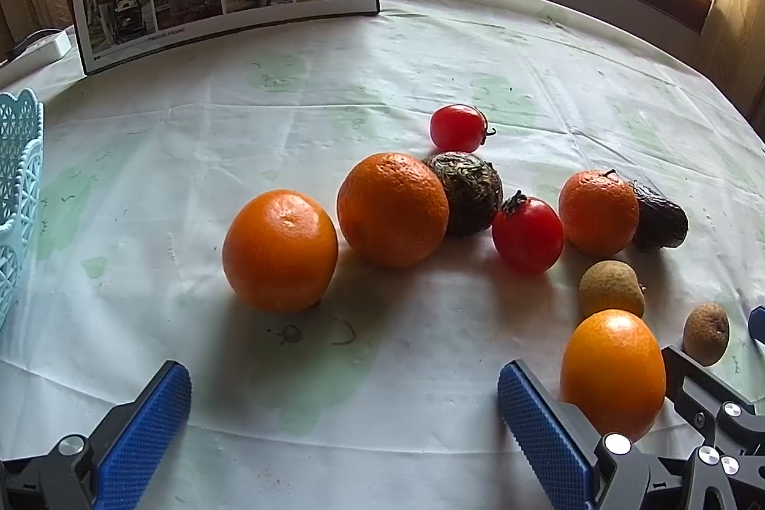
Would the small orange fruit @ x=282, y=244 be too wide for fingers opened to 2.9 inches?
No
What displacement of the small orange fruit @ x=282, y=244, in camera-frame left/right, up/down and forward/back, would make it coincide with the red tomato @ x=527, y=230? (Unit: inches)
Right 3.3 inches, then up 0.2 inches, then forward 0.7 inches
